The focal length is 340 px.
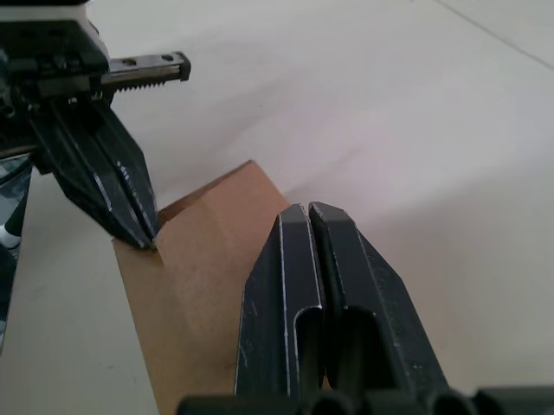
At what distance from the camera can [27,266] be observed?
0.719ft

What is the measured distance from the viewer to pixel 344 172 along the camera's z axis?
20.4 centimetres

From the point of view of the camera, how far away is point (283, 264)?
6.6cm

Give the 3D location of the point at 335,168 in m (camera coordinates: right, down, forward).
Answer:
(0.036, -0.022, 0.207)

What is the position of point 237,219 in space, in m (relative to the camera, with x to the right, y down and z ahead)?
(-0.013, 0.005, 0.111)

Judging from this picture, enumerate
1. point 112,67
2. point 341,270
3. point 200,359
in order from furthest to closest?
point 112,67 > point 200,359 > point 341,270

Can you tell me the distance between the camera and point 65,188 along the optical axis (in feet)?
0.396

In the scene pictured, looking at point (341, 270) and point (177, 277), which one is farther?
point (177, 277)

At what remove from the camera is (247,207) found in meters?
0.116

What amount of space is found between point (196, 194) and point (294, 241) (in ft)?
0.217

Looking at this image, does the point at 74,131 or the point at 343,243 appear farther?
the point at 74,131

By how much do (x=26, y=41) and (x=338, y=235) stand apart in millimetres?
135

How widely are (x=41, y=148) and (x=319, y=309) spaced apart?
120mm

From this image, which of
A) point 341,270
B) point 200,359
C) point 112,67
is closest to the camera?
point 341,270

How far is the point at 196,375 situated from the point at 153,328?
24 millimetres

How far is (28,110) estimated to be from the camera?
0.414 feet

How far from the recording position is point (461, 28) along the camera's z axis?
0.264 metres

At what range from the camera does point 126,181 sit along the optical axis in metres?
0.120

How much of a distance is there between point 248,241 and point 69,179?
6.7 cm

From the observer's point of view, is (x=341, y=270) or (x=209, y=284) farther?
(x=209, y=284)

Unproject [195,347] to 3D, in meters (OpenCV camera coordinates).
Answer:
(-0.023, 0.042, 0.098)

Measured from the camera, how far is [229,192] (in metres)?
0.121
